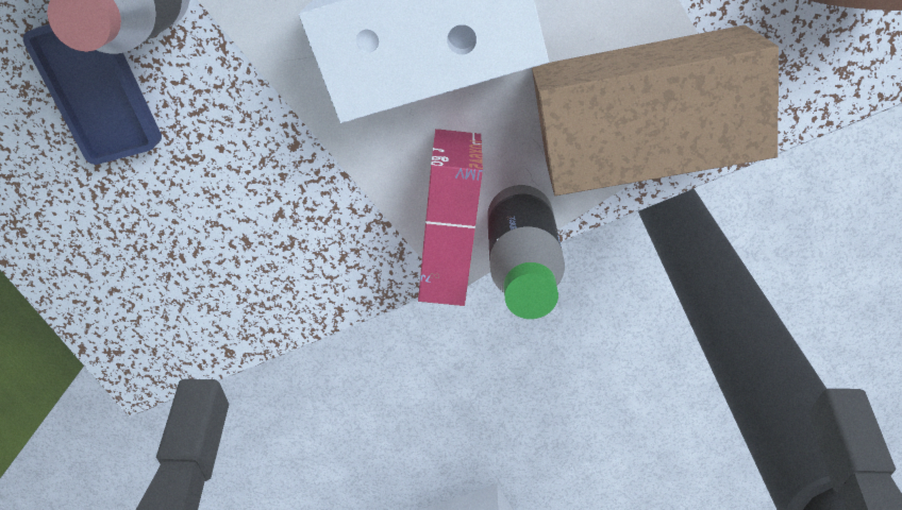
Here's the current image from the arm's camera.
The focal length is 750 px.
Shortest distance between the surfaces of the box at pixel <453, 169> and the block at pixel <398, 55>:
35 millimeters
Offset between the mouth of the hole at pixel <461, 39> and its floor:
14 millimeters
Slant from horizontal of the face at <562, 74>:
90°
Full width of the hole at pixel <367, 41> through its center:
12 millimeters
